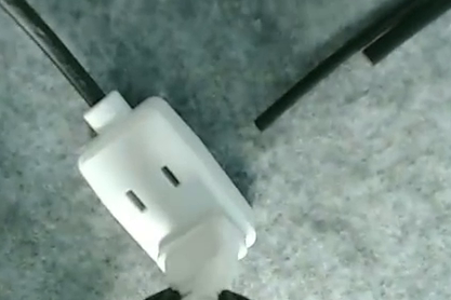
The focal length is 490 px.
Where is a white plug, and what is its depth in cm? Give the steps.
Position in the image: (151, 172)
Endpoints: (132, 235), (230, 181)
Apparent size = √((230 − 132)² + (235 − 181)²) = 112 px
Physical size ≈ 3.0 cm
Distance = focal length × physical size / apparent size = 490 × 3.0 / 112 = 13.1 cm
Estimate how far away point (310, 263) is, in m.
0.141
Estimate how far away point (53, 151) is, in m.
0.128
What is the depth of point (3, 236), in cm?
14.1
